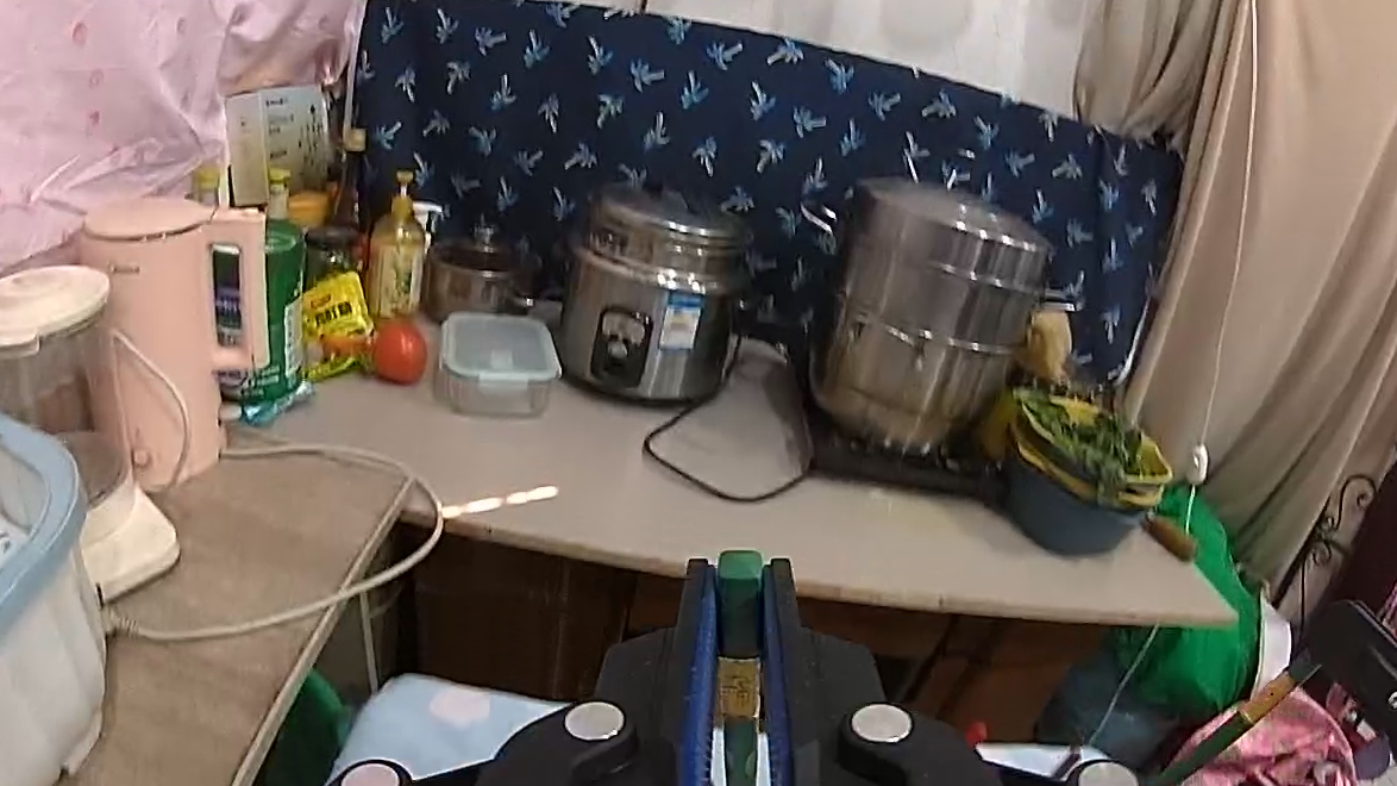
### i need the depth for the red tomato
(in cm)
86.1

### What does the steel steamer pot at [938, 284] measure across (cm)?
25.2

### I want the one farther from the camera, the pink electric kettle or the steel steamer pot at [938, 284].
steel steamer pot

